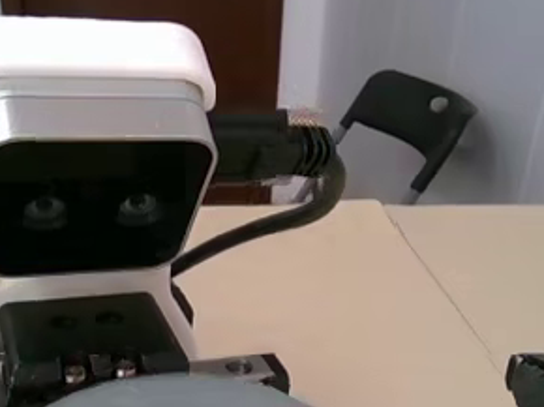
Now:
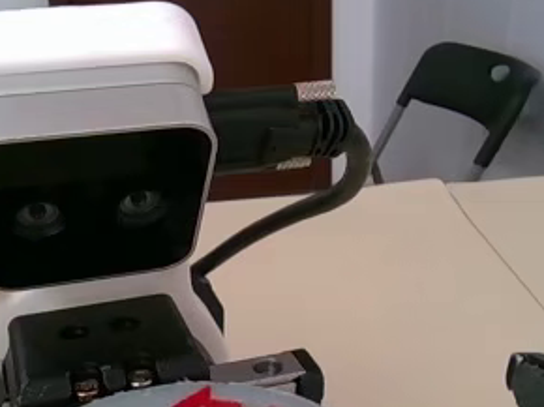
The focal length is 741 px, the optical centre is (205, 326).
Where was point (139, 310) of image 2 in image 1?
[123, 306]
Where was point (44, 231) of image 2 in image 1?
[48, 224]
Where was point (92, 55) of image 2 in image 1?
[111, 61]
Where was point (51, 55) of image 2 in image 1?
[73, 58]
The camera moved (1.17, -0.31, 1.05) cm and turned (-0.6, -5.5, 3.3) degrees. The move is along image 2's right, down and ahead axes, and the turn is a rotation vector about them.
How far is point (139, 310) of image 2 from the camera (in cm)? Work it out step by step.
In image 1: (123, 306)
Lens distortion: small
Corrected for the turn = (123, 306) rotated by (0.6, 5.5, -3.3) degrees = (193, 301)
Shift in x = 193 - 139 = 54 px
Pixels from centre = 193 - 205 = -12 px
Depth = (focal length · move right - pixels from centre · move ahead) / shift = (741 · 1.17 - (-12) · 1.05) / 54 = (866.97 - (-12.6)) / 54 = 879.57 / 54 = 16.3 cm
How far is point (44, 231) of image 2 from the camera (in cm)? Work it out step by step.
In image 1: (48, 224)
Lens distortion: small
Corrected for the turn = (48, 224) rotated by (0.6, 5.5, -3.3) degrees = (115, 225)
Shift in x = 115 - 44 = 71 px
Pixels from centre = 115 - 205 = -90 px
Depth = (focal length · move right - pixels from centre · move ahead) / shift = (741 · 1.17 - (-90) · 1.05) / 71 = (866.97 - (-94.5)) / 71 = 961.47 / 71 = 13.5 cm
